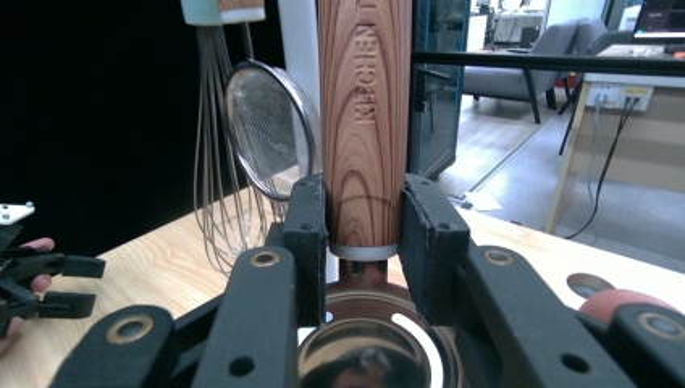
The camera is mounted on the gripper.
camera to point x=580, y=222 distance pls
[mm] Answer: 1628 mm.
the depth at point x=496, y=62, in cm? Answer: 102.4 cm.
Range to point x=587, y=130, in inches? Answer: 50.8 in.
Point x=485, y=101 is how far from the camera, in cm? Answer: 354.1 cm.
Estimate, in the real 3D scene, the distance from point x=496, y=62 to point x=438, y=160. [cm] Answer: 109.7 cm.
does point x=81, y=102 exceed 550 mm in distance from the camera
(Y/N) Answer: Y.
